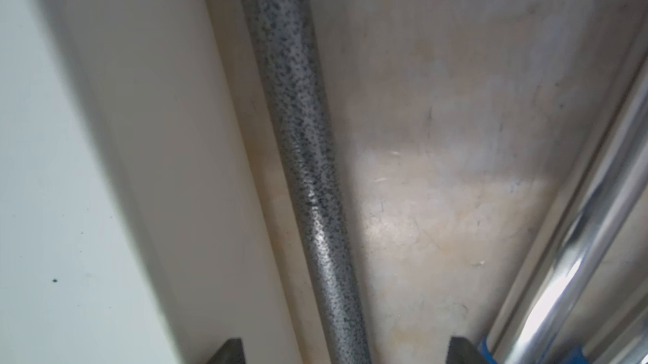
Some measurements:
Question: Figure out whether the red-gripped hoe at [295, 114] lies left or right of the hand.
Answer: Left

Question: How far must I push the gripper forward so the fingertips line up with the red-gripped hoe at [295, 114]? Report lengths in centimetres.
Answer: ~3.9 cm

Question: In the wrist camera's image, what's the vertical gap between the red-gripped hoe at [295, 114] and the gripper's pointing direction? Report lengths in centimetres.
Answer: Up 5.5 cm

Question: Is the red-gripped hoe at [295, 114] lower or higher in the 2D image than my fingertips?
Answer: Higher

